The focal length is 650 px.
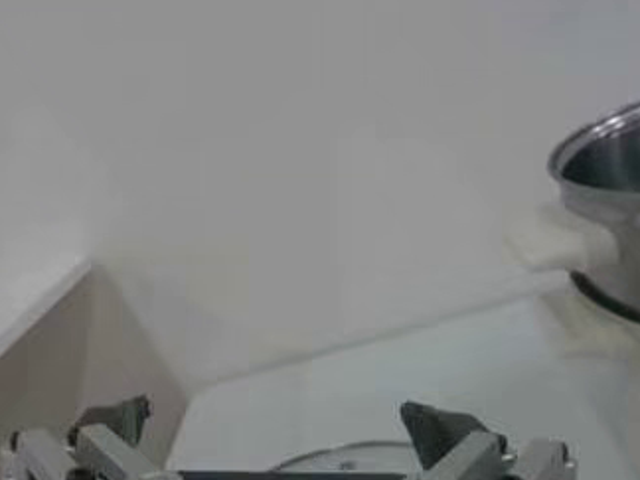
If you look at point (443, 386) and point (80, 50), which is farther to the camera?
point (80, 50)

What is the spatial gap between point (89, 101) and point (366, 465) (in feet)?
1.583

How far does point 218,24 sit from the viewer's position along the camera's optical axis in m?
0.686

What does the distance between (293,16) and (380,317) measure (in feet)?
1.144

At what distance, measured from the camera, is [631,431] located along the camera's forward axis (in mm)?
438

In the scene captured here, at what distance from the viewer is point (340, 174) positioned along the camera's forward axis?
72.8 cm

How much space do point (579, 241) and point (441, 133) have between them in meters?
0.370

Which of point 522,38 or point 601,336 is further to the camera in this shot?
point 522,38

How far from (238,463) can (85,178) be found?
1.193 ft

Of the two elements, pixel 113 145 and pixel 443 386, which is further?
pixel 113 145

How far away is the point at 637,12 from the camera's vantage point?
68.0 centimetres

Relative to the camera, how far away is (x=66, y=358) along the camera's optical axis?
2.610 ft

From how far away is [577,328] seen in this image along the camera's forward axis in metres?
0.400

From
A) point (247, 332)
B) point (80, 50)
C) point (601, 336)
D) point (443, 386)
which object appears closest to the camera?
point (601, 336)

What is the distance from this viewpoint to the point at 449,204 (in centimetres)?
73.5

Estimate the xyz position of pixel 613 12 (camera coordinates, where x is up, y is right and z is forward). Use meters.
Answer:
(0.225, 0.289, 0.680)

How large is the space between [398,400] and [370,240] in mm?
188

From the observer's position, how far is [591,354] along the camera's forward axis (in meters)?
0.388

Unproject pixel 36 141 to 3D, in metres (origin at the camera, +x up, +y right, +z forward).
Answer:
(0.114, -0.329, 0.723)

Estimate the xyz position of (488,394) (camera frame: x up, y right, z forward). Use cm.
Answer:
(-14.0, 15.1, 60.6)

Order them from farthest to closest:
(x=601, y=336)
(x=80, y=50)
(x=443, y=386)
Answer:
(x=80, y=50), (x=443, y=386), (x=601, y=336)

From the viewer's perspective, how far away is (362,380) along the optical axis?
27.35 inches

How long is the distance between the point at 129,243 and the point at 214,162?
0.143 metres
